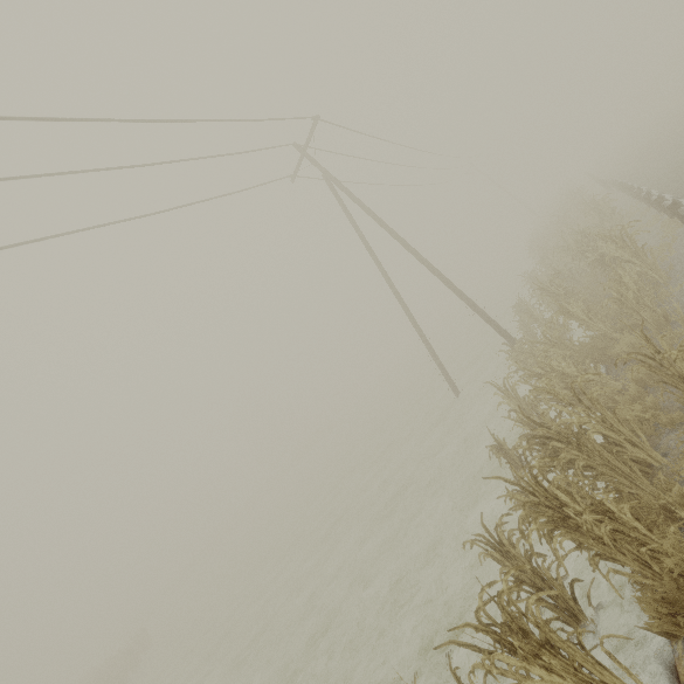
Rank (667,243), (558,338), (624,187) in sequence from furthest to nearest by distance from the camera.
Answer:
(624,187)
(667,243)
(558,338)

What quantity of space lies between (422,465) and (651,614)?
11836 mm

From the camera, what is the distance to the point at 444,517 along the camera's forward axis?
34.4 ft

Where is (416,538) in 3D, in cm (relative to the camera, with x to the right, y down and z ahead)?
(221, 577, 1083)

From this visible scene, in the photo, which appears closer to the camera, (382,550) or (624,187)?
(382,550)

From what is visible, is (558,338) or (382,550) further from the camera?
(382,550)

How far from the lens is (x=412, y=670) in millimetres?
6915

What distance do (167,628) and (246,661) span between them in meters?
28.5

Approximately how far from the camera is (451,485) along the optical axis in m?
11.7

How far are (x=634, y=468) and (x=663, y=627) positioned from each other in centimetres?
188

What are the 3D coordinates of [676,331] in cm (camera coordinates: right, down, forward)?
(634, -19, 698)

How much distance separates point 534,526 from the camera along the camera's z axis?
394 centimetres

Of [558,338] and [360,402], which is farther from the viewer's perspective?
[360,402]

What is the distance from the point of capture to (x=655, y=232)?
1248cm

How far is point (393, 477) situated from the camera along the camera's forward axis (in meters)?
16.8

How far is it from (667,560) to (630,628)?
1848mm

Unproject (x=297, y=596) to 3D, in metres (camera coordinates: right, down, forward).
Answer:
(-1.75, 10.17, 14.75)

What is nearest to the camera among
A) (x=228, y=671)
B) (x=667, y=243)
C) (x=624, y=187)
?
(x=667, y=243)

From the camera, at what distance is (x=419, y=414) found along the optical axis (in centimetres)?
2260

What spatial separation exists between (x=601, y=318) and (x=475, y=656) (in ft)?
25.6

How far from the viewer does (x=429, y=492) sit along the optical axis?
12.7 metres
